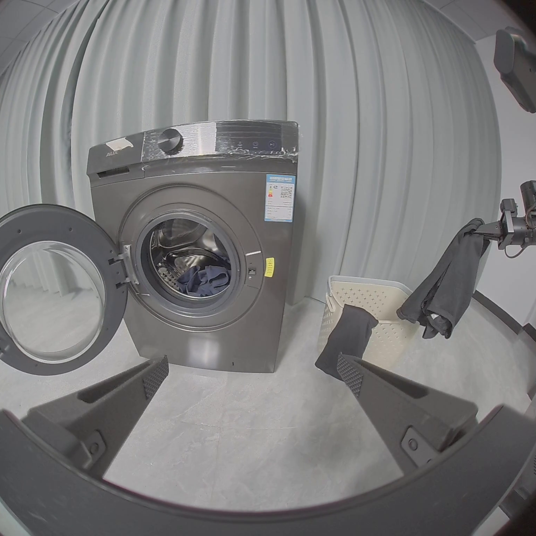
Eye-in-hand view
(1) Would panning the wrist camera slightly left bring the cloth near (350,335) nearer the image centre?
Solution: no
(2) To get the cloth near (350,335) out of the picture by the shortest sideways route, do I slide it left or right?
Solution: right
